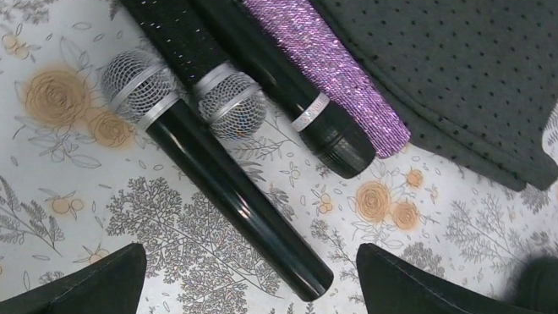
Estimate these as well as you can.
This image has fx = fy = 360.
Input: gap between jaw tips and the grey dotted cloth at <467, 57>?
Output: 357 millimetres
Input: Check the distance from my fingertips to the purple glitter microphone at <285, 14>.
Output: 211 millimetres
Input: Should you shift left or right to be lined up with the black microphone at <139, 85>?
Output: Left
